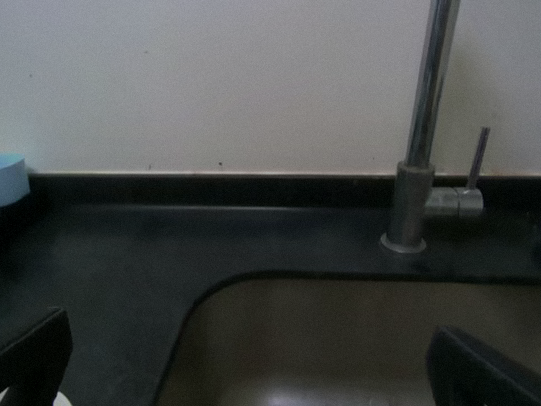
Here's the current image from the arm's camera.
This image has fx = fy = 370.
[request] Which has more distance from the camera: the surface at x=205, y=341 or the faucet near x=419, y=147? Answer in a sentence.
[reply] The faucet near x=419, y=147 is more distant.
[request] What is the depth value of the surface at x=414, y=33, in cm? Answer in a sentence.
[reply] I'd say 39.6 centimeters.
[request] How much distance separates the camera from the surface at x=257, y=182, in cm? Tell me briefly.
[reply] About 45.2 centimeters.
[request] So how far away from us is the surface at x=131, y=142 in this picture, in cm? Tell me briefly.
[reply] Looks like 45.9 centimeters.
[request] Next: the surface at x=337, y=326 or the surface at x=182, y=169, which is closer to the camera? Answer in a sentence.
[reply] The surface at x=337, y=326 is nearer.
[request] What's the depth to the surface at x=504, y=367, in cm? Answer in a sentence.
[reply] The depth is 7.4 centimeters.
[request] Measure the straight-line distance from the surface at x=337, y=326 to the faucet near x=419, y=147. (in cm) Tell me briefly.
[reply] roughly 17.4 centimeters
